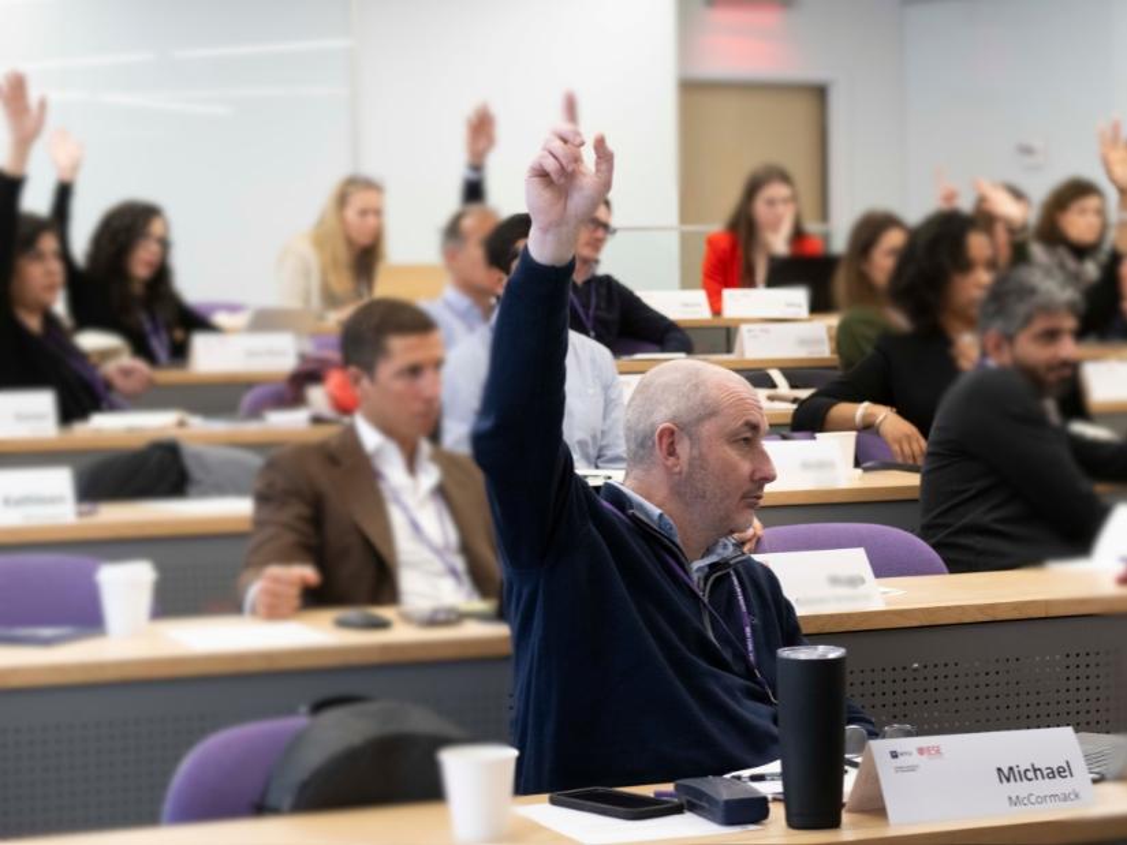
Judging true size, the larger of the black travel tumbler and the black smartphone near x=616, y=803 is the black travel tumbler.
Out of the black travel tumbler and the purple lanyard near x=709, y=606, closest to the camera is the black travel tumbler.
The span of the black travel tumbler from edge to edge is 7 cm.
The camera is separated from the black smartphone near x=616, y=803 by 277 cm.
